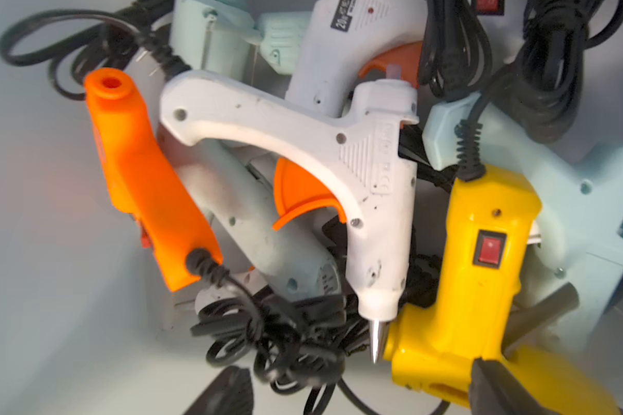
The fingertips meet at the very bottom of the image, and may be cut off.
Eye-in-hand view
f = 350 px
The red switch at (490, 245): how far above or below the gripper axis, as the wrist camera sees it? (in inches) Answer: 0.4 in up.
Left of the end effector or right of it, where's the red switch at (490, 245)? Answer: Right.
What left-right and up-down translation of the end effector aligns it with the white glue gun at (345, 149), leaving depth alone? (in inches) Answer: 0.3 in to the left and 1.6 in up.
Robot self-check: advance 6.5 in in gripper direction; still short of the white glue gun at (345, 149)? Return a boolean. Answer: False
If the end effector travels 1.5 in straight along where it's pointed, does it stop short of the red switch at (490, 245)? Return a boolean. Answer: True
